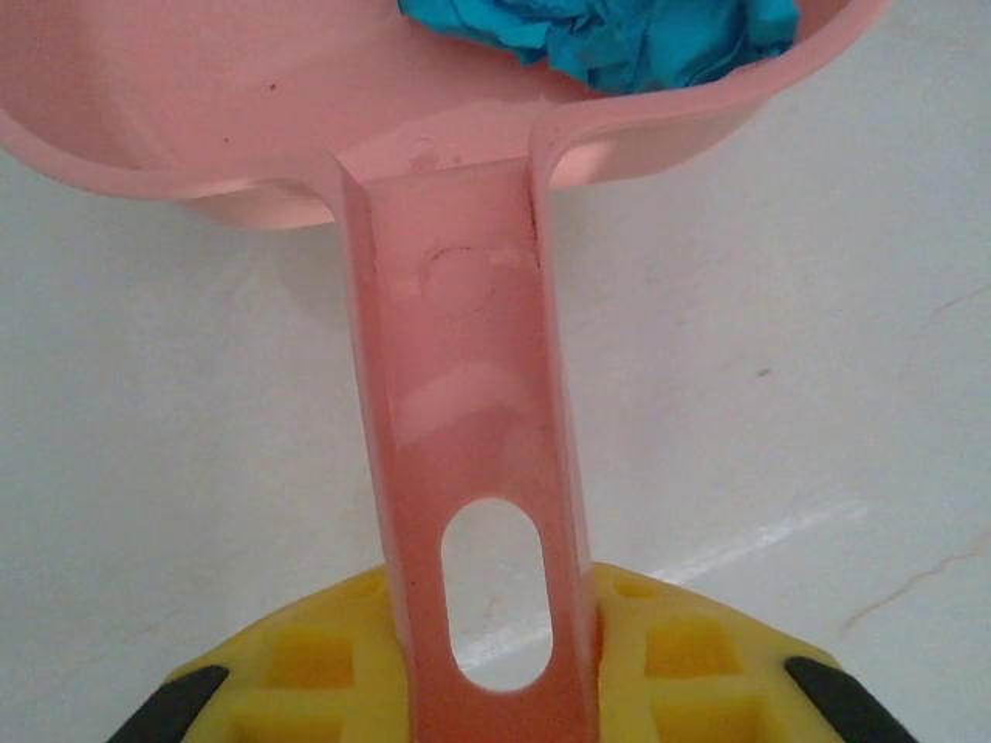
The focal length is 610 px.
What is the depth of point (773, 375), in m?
0.181
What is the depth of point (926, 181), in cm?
18.7
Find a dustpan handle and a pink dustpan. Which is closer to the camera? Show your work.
Dustpan handle: at (452, 287), depth ≈ 8.0 cm
Pink dustpan: at (287, 112), depth ≈ 11.0 cm
Depths: 8.0 < 11.0
Closer: dustpan handle
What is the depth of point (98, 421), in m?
0.164
